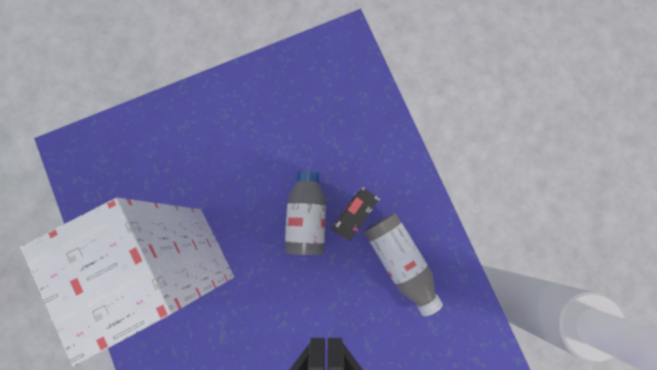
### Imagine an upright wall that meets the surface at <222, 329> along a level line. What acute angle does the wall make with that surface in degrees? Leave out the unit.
90

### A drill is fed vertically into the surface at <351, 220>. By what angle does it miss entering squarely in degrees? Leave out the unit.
0

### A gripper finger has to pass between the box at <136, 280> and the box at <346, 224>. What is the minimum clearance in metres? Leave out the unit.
0.15

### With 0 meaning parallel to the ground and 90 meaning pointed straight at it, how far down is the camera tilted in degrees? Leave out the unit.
83

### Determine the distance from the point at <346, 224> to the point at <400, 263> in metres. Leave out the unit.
0.11

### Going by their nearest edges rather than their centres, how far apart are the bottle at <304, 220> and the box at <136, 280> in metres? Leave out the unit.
0.08

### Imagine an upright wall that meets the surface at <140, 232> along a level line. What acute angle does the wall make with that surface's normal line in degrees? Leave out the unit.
90

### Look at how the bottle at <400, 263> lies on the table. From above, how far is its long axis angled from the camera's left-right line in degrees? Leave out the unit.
59

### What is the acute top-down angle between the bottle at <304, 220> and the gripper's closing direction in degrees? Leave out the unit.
88

